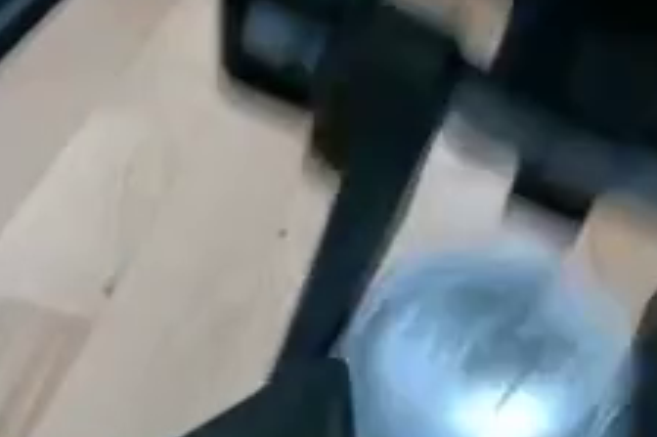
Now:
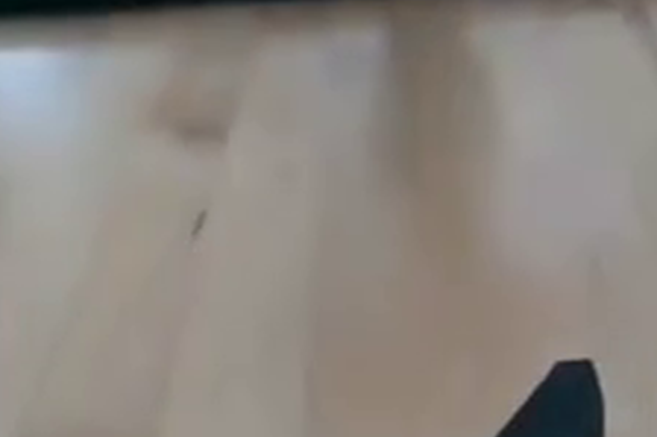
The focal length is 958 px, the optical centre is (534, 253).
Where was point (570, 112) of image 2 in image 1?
out of view
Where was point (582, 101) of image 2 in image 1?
out of view
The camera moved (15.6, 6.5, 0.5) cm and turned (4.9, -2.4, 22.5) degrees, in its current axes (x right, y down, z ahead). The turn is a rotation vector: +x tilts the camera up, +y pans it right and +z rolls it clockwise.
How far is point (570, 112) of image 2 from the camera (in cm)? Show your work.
In image 1: out of view, so can't triangulate
Depth ≈ 50.9 cm
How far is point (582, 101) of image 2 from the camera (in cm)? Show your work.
In image 1: out of view, so can't triangulate
Depth ≈ 51.9 cm
